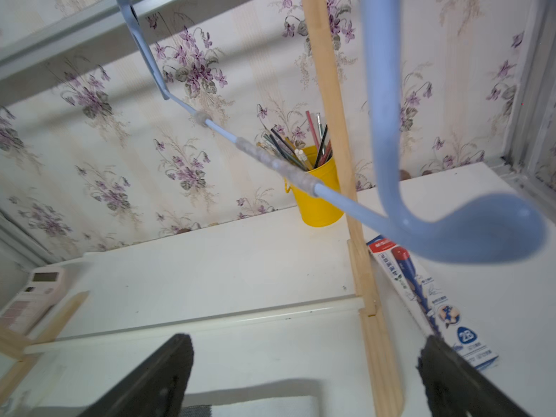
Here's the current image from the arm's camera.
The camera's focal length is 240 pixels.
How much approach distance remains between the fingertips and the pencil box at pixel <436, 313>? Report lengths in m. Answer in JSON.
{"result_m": 0.135}

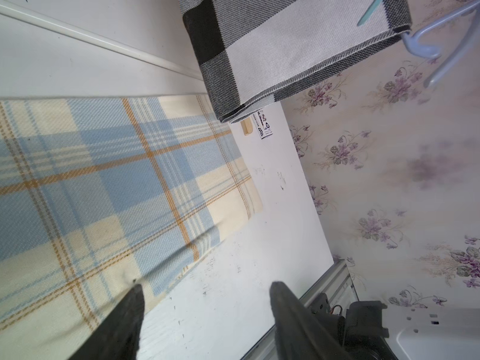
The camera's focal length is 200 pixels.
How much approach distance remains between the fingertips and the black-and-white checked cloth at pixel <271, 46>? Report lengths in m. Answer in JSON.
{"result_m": 0.254}

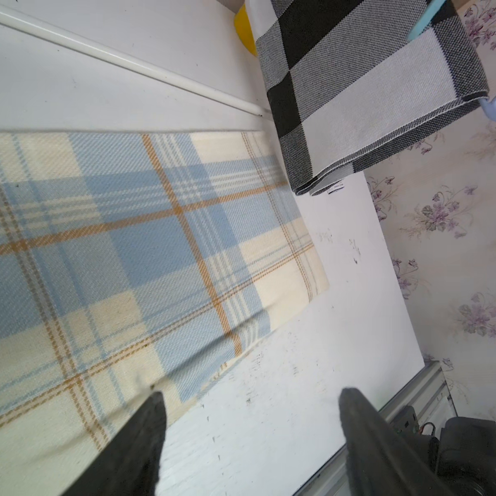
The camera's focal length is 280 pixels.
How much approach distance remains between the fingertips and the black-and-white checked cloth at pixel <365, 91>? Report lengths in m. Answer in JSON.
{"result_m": 0.322}

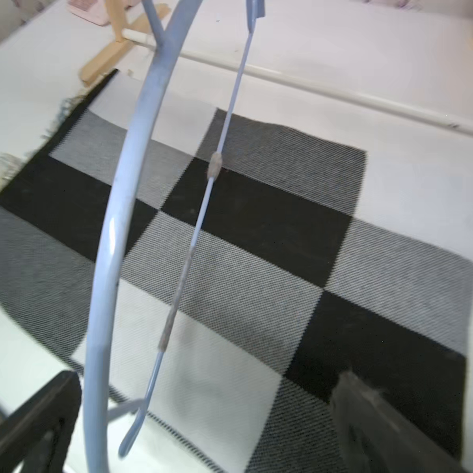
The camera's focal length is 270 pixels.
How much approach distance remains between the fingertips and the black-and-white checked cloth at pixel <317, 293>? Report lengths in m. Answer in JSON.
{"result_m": 0.117}

